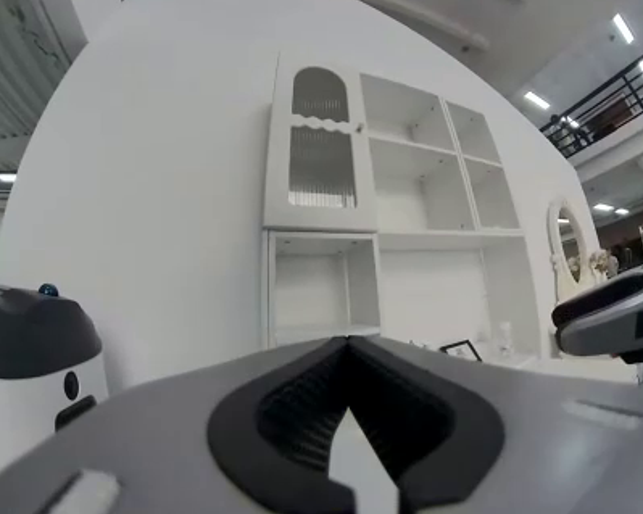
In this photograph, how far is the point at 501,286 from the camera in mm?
926

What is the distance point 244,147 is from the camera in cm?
85.5

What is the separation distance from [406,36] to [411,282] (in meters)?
1.82

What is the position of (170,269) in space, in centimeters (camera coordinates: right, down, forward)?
(-48.6, 5.1, 73.8)

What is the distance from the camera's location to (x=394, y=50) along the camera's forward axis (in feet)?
3.98

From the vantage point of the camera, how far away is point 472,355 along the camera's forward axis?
33.96 inches

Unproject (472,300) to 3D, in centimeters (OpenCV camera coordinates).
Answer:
(67.5, 21.5, 97.9)

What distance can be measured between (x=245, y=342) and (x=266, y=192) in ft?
1.54

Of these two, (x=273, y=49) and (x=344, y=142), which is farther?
(x=273, y=49)

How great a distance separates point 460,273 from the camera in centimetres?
98.4

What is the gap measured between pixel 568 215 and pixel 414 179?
153.2 cm

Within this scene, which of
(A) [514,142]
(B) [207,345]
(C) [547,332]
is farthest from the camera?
(A) [514,142]

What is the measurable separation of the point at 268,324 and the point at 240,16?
62.96 inches

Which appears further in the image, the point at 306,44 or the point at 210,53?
the point at 306,44

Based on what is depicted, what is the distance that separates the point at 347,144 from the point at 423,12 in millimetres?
5476

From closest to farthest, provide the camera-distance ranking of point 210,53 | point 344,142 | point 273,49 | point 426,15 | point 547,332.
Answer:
1. point 344,142
2. point 210,53
3. point 273,49
4. point 547,332
5. point 426,15

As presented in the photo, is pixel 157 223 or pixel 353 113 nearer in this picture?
pixel 353 113

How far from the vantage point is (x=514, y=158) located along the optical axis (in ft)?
4.28

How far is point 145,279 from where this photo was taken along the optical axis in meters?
0.72

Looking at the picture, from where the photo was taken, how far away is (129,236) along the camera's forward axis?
72.3cm

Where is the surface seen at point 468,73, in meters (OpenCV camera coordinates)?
(1.171, -1.476, 1.413)

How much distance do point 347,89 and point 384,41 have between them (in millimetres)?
1059

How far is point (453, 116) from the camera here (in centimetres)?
93.4
